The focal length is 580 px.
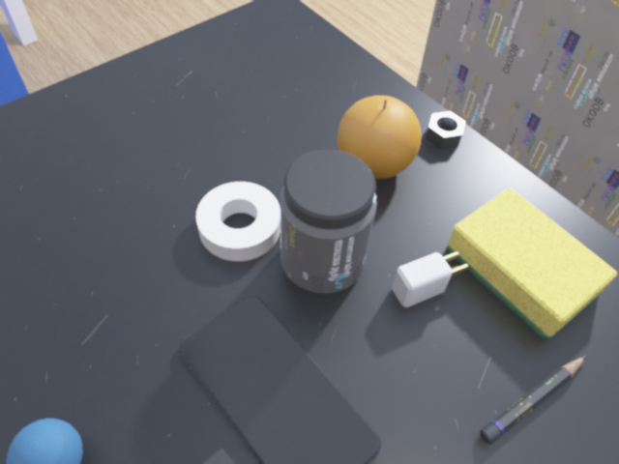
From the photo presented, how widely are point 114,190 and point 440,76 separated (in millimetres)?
709

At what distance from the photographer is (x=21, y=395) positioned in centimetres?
40.4

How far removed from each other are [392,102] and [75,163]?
29.0cm

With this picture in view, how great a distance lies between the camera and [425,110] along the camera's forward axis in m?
0.589

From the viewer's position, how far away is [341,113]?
0.582 metres

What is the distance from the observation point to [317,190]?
0.392m

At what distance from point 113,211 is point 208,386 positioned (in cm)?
18.7

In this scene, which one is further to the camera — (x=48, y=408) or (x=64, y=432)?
(x=48, y=408)

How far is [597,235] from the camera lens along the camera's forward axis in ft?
1.651

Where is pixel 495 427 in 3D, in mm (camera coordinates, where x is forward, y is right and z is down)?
(391, 125, 132)

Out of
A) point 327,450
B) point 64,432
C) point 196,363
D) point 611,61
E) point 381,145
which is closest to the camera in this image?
point 64,432

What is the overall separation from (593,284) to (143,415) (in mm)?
339

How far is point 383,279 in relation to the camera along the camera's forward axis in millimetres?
469

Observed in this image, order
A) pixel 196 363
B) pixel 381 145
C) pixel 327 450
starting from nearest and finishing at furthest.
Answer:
pixel 327 450
pixel 196 363
pixel 381 145

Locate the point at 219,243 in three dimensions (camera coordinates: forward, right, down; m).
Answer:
(0.462, -0.072, 0.009)

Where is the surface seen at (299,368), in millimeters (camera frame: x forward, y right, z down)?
(414, -7, 97)

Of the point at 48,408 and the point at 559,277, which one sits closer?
the point at 48,408

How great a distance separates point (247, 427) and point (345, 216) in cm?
15.6

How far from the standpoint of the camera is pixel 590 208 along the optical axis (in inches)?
36.41

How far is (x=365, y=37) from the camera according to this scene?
2015mm

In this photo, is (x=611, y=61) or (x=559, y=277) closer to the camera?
(x=559, y=277)

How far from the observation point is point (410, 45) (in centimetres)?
199.4

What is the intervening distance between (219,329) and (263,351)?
3.8cm
